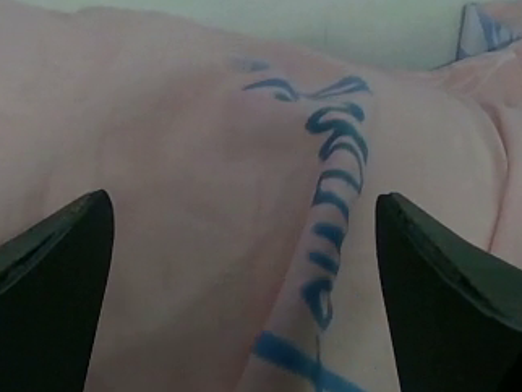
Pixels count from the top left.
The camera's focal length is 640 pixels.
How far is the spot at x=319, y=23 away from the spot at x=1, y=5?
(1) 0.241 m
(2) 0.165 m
2
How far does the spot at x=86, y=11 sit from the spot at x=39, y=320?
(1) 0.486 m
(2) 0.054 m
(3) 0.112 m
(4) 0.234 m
4
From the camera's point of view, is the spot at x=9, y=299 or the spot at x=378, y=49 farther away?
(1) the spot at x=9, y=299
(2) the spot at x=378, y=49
2
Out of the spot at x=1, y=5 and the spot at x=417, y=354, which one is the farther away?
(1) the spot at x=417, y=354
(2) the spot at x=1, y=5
2
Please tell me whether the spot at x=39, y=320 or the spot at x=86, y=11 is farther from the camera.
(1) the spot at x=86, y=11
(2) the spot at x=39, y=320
1
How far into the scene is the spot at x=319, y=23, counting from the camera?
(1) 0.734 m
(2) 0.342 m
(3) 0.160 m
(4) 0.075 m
2
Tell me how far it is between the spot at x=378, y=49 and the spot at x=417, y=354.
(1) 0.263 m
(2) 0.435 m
1
